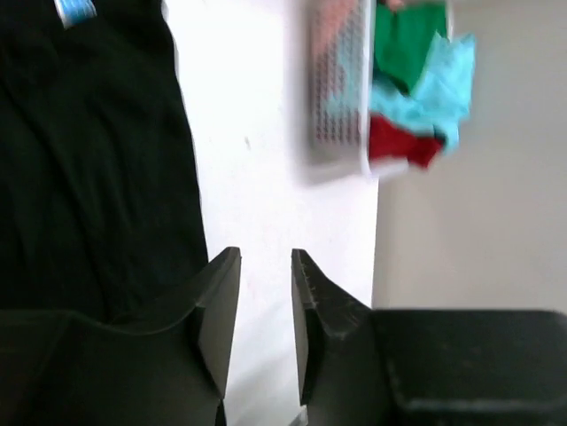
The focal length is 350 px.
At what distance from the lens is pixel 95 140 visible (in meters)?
0.268

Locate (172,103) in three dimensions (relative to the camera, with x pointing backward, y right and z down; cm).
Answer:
(-31.0, -9.3, -10.1)

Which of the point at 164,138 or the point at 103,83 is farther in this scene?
the point at 164,138

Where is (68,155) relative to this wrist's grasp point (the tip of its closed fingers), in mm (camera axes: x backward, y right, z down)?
(-105, -148, -61)

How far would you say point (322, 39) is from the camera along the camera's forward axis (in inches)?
17.57

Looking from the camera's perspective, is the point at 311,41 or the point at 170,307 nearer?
the point at 170,307

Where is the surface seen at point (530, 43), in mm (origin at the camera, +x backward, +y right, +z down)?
(-553, 407, -278)

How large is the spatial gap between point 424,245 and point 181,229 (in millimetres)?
558

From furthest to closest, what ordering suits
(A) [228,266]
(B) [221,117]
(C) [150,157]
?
1. (B) [221,117]
2. (C) [150,157]
3. (A) [228,266]

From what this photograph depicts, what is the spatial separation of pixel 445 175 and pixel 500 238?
15.1 cm

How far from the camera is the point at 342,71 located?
43.7cm

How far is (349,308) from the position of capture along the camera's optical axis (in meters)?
0.083

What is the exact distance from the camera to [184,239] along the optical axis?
34.7cm

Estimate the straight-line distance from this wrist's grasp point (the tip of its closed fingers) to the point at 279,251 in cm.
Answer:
33.5

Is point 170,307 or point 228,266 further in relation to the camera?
point 228,266

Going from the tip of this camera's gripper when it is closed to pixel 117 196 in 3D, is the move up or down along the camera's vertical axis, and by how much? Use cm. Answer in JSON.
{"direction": "up", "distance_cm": 3.3}

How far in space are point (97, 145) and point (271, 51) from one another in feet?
0.758

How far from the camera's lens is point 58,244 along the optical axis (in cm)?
26.0

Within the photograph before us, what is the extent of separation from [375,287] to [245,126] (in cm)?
55.8

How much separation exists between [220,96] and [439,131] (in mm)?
376

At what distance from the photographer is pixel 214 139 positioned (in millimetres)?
360

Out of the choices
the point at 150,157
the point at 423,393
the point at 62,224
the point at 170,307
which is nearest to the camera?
the point at 423,393

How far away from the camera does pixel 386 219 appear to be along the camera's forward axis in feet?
2.456

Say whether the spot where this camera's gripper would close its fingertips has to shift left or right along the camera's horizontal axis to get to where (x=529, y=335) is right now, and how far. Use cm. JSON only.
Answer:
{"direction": "right", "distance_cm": 2.9}

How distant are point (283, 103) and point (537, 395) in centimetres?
43.3

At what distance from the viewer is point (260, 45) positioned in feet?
1.267

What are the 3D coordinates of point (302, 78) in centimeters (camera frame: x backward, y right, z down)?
(-45.3, 3.4, -18.0)
